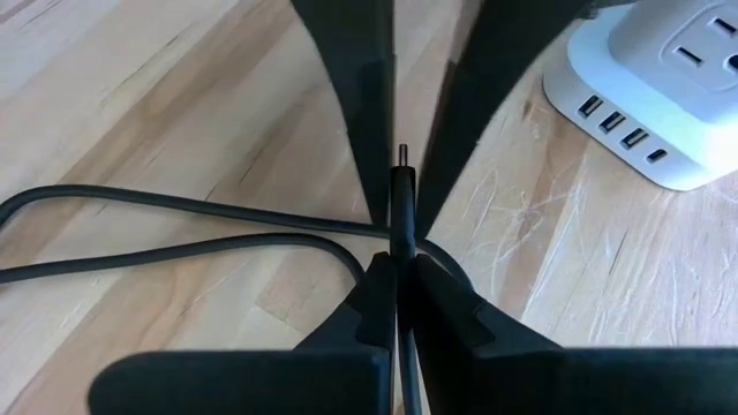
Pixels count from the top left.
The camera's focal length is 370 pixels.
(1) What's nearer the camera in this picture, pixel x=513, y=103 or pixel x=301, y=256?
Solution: pixel x=301, y=256
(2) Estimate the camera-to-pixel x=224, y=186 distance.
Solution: 14.4 cm
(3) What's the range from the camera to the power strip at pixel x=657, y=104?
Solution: 14.4 cm
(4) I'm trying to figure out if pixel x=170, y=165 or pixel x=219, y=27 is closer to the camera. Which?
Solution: pixel x=170, y=165
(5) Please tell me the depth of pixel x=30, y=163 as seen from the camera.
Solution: 14.0 cm
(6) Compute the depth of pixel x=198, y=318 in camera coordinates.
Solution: 12.6 cm
